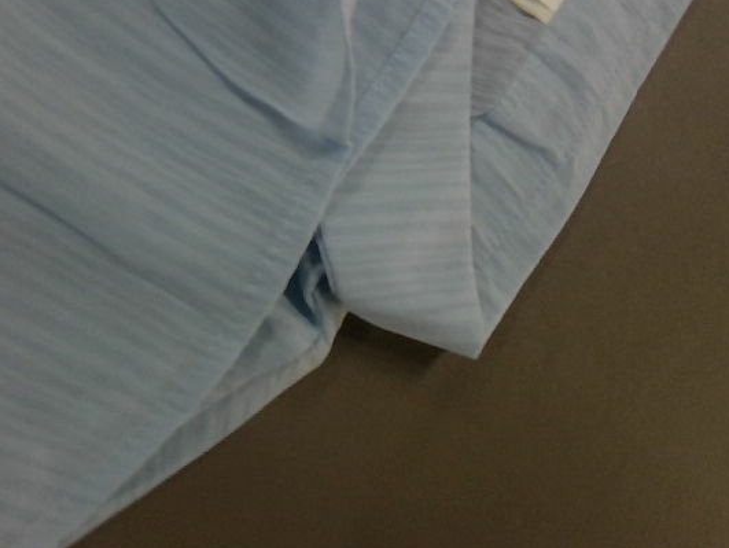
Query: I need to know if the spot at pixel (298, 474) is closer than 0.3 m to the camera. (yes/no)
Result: Yes.
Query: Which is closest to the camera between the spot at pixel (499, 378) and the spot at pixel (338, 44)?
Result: The spot at pixel (338, 44).
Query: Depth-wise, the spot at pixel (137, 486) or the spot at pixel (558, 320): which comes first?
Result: The spot at pixel (137, 486).
